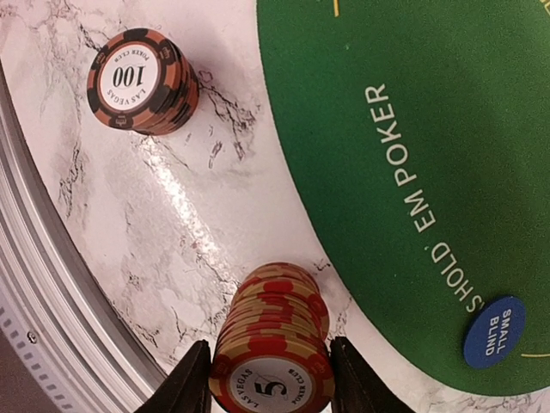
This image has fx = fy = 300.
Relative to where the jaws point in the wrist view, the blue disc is 3.6 cm down.
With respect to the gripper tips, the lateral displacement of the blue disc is 13.2 cm to the right.
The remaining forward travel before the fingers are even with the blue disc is 1.8 cm.
